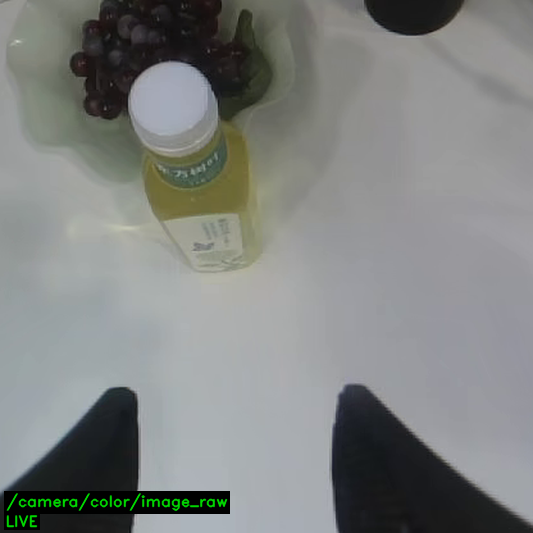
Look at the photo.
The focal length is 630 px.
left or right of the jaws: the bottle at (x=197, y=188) Left
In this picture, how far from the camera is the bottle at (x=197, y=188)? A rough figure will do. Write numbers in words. Thirteen inches
